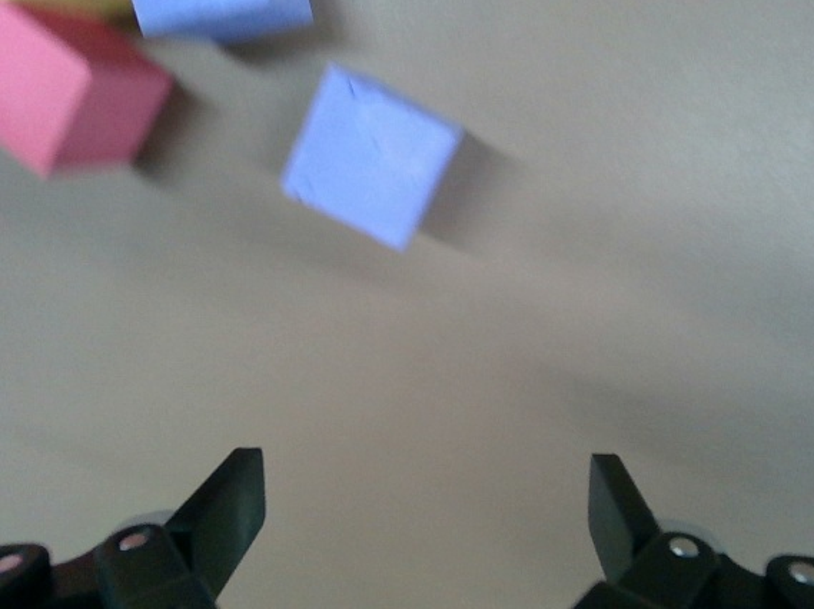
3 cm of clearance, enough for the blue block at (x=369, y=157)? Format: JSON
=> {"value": false}
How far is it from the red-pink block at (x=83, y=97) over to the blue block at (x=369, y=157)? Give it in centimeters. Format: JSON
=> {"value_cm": 13.6}
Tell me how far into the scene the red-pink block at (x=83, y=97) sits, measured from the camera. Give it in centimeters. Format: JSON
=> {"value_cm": 25.2}
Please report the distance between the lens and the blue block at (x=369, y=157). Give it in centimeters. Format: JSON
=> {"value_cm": 24.7}
